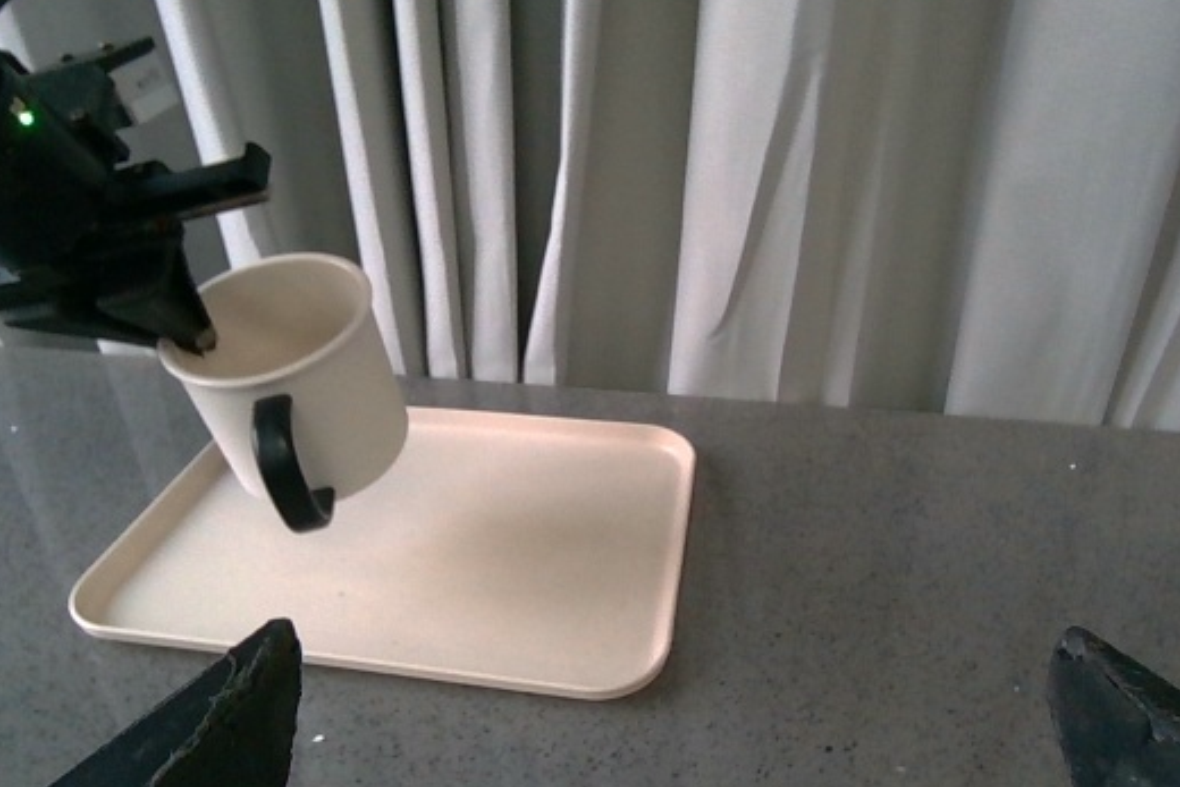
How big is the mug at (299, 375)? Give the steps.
True size ≈ 11.7 cm
Edges: (231, 270), (370, 483)
Size in pixels = √((370 − 231)² + (483 − 270)²) = 254 px
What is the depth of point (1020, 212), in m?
0.524
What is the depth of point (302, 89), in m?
0.603
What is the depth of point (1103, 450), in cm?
58.4
